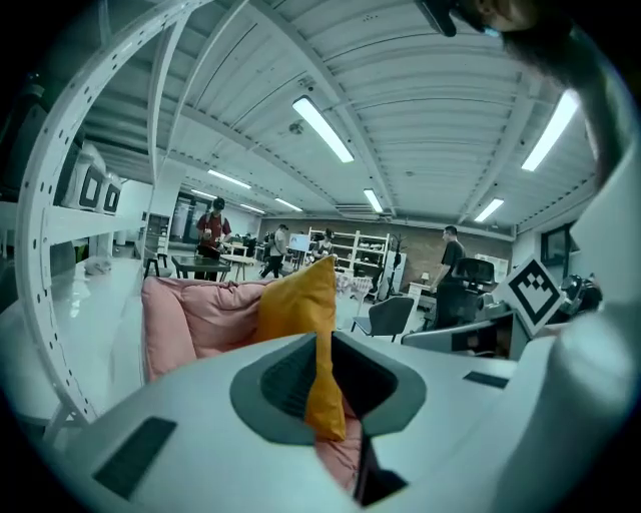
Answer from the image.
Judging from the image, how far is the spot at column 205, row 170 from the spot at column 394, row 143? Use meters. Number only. 4.572
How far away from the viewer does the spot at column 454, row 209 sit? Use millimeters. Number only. 3132
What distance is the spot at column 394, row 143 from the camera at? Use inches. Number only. 71.6
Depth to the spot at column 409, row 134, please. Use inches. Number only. 61.0
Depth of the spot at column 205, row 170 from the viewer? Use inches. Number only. 127.4
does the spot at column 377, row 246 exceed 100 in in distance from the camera Yes.
